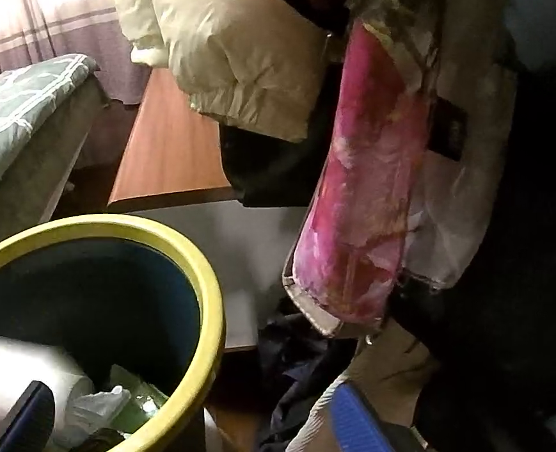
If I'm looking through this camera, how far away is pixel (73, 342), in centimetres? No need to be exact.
Maybe 34 centimetres.
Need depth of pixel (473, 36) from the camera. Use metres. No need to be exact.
Pixel (473, 36) sits about 0.13 metres away.
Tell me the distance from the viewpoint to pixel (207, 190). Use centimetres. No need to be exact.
I'd estimate 59 centimetres.
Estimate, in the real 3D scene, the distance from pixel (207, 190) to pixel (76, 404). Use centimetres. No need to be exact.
Estimated: 40 centimetres.
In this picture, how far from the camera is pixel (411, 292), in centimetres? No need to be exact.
21 centimetres or so.
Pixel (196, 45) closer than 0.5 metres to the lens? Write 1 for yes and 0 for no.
1
